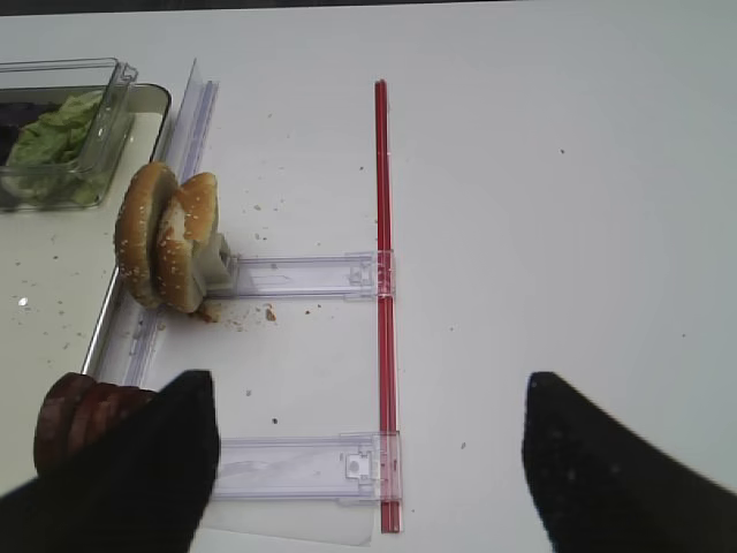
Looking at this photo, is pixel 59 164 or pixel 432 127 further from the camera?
pixel 432 127

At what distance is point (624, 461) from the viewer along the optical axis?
0.270 ft

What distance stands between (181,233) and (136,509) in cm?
26.8

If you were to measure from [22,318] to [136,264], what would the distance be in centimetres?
12.9

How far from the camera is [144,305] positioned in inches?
14.23

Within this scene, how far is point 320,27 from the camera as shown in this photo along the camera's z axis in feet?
1.985

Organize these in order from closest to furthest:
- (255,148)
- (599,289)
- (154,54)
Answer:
(599,289) < (255,148) < (154,54)

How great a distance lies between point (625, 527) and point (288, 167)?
432 millimetres

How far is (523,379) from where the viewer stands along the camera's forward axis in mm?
360

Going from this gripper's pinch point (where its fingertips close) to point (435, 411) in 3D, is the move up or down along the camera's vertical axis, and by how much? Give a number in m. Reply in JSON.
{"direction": "down", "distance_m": 0.062}

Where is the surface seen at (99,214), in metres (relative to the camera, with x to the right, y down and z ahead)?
(-0.217, -0.035, 0.451)

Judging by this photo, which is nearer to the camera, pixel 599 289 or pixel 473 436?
pixel 473 436

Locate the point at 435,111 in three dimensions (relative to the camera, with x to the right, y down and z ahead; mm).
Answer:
(59, -136, 519)

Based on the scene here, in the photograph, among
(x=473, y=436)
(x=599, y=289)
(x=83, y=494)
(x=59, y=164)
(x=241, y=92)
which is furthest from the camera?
(x=241, y=92)

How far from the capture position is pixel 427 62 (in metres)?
0.562

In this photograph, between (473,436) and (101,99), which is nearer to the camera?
(473,436)

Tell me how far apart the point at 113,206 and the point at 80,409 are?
0.216m

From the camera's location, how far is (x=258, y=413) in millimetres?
351

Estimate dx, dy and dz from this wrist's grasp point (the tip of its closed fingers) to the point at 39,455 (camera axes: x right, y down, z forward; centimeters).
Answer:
(-15.7, 6.0, 15.0)

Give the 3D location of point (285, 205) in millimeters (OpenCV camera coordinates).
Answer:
(-70, -43, 454)

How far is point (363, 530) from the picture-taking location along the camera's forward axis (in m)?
0.310

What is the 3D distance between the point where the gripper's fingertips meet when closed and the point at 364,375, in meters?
0.248

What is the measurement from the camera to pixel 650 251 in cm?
41.7

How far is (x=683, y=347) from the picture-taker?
1.218ft

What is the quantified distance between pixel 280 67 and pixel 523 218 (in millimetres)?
292

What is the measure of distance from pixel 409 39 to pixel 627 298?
35.0 cm

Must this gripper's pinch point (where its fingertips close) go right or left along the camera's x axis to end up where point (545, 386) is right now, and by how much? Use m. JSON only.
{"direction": "right", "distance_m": 0.033}
